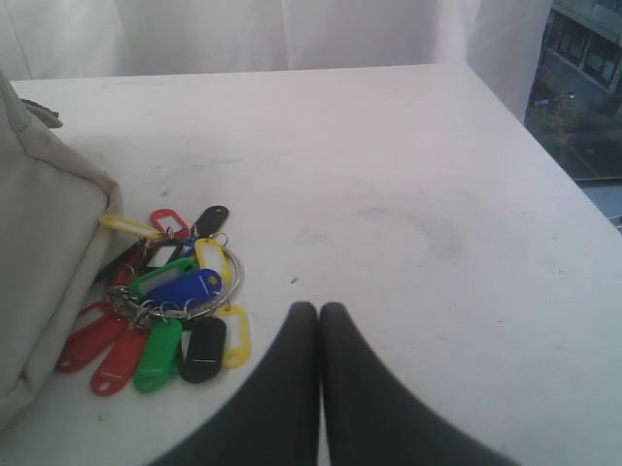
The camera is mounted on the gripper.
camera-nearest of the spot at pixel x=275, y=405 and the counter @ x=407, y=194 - The spot at pixel x=275, y=405.
